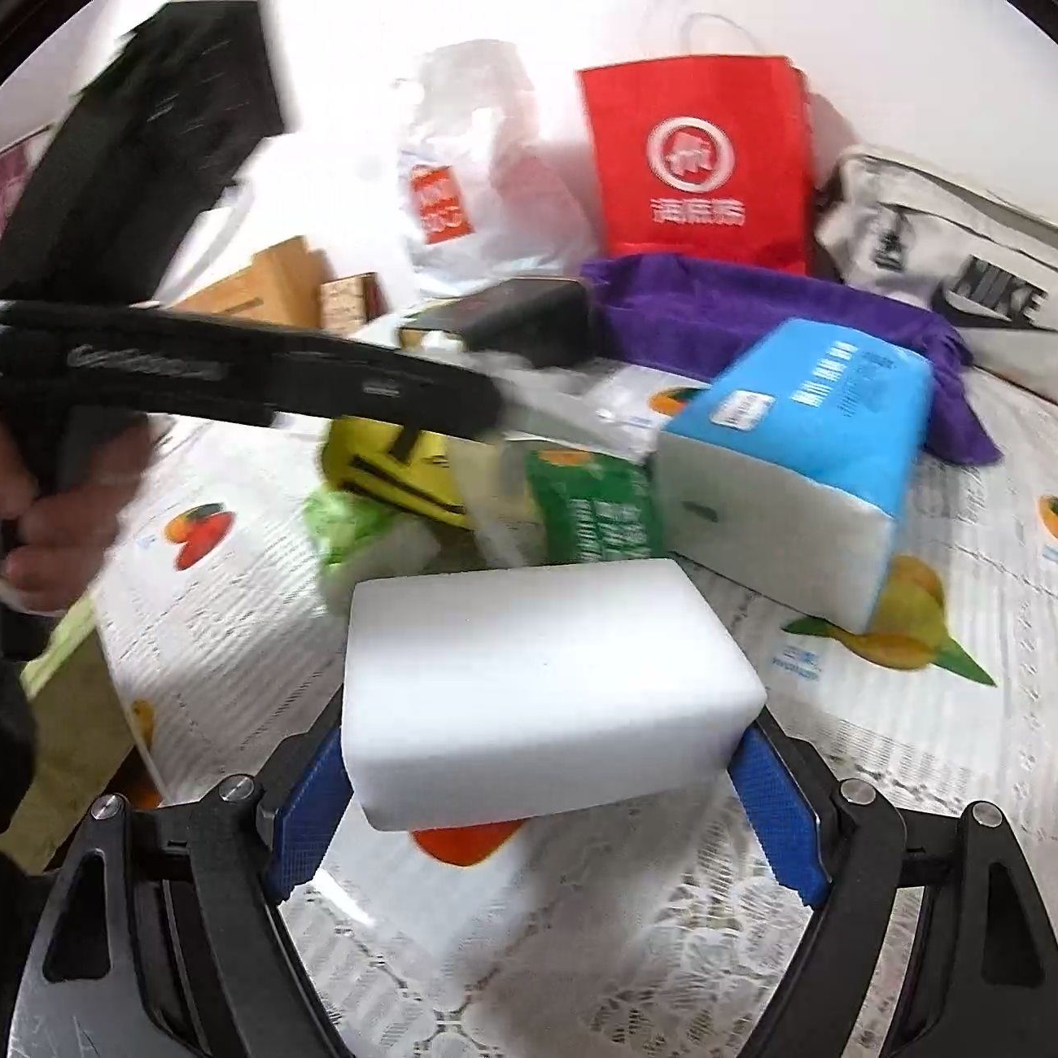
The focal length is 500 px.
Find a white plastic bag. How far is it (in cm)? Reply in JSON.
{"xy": [473, 196], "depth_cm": 43.7}
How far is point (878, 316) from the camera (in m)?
0.334
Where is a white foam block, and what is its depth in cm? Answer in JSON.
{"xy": [546, 660], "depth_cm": 9.1}
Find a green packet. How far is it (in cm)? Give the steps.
Position in the image: (595, 505)
Edges: (536, 511), (650, 486)
Size in the image = sqrt((650 - 536)**2 + (511 - 486)**2) = 117 px
Actual size ~ 4.4 cm
Distance from the camera = focal length * actual size / size in the image = 500 * 4.4 / 117 = 18.8 cm
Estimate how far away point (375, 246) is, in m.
0.787
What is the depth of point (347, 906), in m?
0.110
